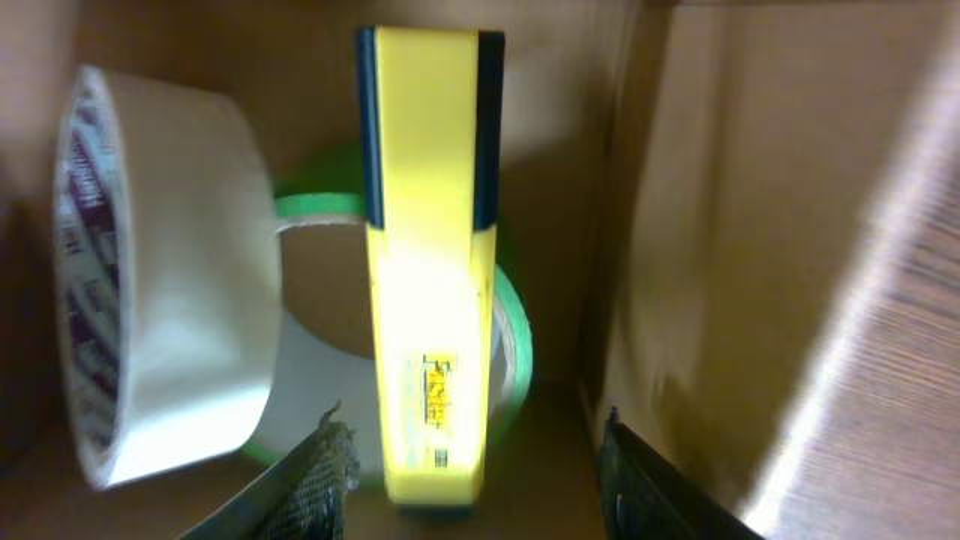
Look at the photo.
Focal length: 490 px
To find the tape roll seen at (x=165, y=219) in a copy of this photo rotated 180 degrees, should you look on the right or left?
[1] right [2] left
[1] right
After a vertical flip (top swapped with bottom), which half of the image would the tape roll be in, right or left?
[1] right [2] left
[2] left
